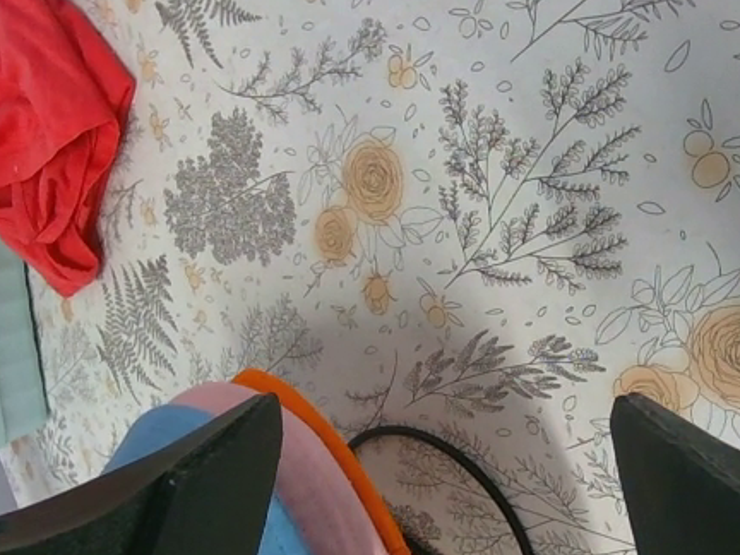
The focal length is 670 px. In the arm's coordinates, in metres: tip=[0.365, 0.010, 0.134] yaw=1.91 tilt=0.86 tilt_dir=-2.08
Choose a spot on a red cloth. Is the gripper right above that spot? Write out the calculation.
Red cloth: at (38, 91)
Where the gripper would land: (662, 298)
Error right in the image ≈ -0.398 m
Error up in the image ≈ 0.089 m
Image right, in the arm's axes = (cos(yaw), sin(yaw)) = (cos(1.91), sin(1.91)) = (-0.333, 0.943)
Image up, in the arm's axes = (-sin(yaw), cos(yaw)) = (-0.943, -0.333)
Move = error right · image right + error up · image up = -0.398 · (-0.333, 0.943) + 0.089 · (-0.943, -0.333) = (0.049, -0.405) m
Target = tip + move = (0.365, 0.010) + (0.049, -0.405) = (0.414, -0.395) m
Distance to move = √(0.049² + (-0.405)²) = 0.408 m
Lined up (within 0.02 m)? 0.408 ≥ 0.02, so no
